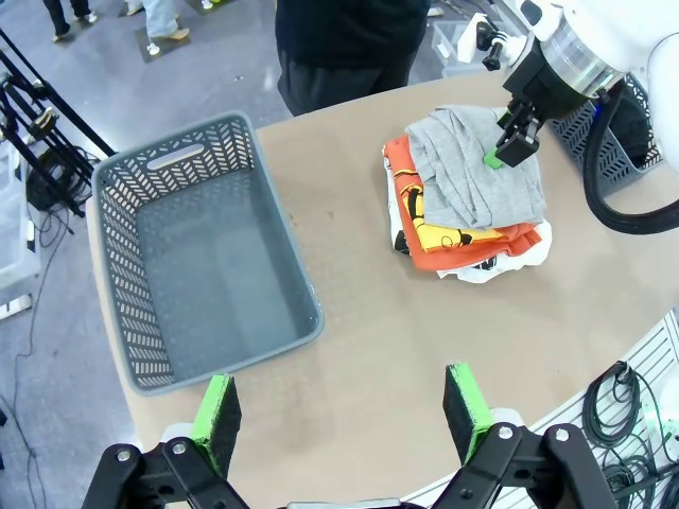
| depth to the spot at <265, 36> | 1817 mm |
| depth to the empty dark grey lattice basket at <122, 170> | 452 mm |
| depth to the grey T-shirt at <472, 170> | 445 mm |
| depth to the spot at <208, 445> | 96 mm |
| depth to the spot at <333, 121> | 608 mm |
